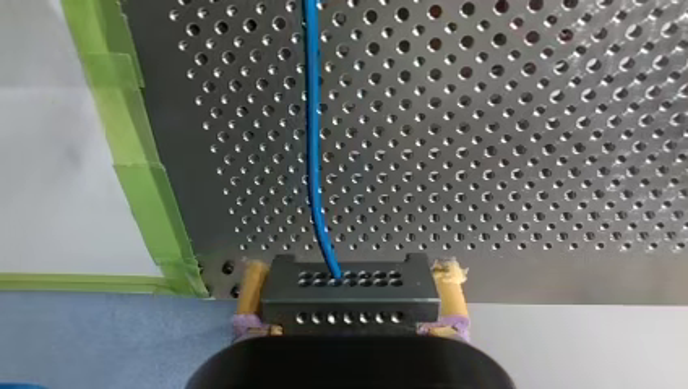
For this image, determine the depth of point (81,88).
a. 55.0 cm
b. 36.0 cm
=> b
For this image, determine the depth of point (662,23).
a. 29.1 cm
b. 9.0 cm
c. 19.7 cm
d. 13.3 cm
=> a
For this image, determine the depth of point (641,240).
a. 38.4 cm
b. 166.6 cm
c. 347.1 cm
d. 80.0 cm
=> a
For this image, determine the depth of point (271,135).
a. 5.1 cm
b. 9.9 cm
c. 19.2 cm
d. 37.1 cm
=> d
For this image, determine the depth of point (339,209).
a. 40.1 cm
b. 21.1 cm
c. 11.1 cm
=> a
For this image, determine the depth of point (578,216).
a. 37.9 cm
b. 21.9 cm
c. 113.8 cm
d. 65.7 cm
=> a
